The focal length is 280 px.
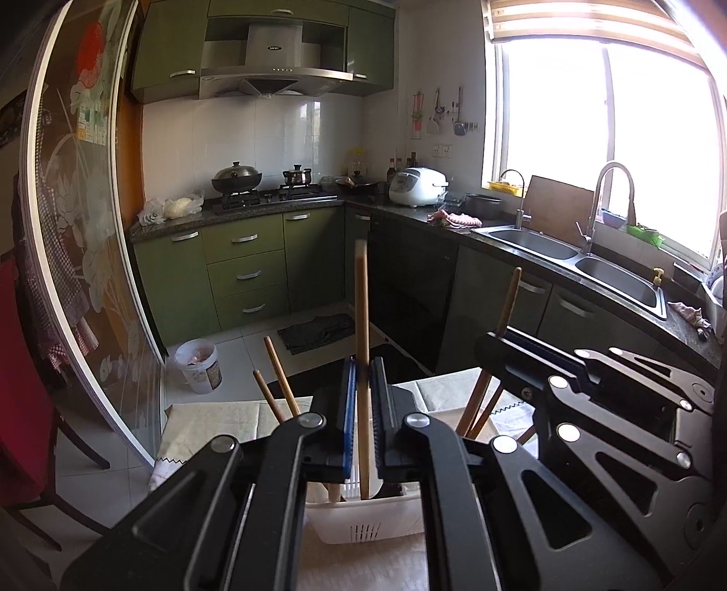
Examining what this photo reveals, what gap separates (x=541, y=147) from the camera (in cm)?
110.7

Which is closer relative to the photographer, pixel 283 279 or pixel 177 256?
pixel 177 256

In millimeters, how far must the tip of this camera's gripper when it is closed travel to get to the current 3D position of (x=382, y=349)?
1490

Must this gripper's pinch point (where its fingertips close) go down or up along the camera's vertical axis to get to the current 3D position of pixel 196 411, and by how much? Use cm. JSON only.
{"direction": "down", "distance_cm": 13.7}

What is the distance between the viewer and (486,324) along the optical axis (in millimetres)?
982

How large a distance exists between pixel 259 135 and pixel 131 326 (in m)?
1.495

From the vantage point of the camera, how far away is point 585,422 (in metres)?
0.060

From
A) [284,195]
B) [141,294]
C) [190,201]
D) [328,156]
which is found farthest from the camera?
[328,156]

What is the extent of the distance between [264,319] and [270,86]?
60.20 inches

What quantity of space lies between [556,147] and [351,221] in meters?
1.278

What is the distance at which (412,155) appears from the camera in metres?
1.670

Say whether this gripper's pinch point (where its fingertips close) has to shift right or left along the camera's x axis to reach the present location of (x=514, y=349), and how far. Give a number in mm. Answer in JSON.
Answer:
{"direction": "right", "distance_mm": 68}

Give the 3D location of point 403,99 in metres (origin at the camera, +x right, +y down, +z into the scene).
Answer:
(0.301, -1.433, 1.635)

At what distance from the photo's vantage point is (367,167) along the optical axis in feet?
6.739

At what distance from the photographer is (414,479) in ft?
0.221

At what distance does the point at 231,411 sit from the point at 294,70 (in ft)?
5.629

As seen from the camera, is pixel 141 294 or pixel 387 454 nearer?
pixel 387 454

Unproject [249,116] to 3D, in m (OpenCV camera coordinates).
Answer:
(-0.791, -1.280, 1.551)

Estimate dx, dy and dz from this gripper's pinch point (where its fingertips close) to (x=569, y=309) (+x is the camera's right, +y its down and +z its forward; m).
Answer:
(0.615, -0.003, 0.530)

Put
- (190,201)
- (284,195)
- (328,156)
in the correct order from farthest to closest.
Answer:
(328,156), (284,195), (190,201)

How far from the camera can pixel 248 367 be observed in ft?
4.764

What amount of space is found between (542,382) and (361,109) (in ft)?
8.059

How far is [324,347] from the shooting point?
1.635 m

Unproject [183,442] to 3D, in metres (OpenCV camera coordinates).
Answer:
(-0.248, 0.200, 0.294)

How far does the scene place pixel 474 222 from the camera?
108.5cm

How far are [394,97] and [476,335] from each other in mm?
1758
